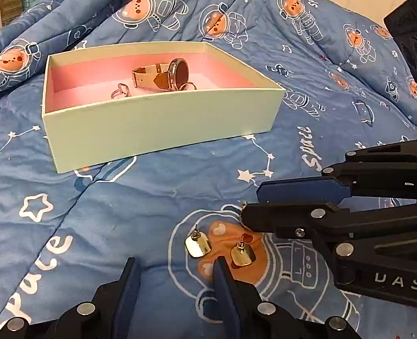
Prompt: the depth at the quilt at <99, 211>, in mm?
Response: 132 mm

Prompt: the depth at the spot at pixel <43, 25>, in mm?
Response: 226 mm

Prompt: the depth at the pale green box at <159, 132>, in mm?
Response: 172 mm

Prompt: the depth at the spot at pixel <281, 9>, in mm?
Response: 414 mm

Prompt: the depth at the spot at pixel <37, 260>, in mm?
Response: 97 mm

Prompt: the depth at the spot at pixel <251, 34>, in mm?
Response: 416 mm

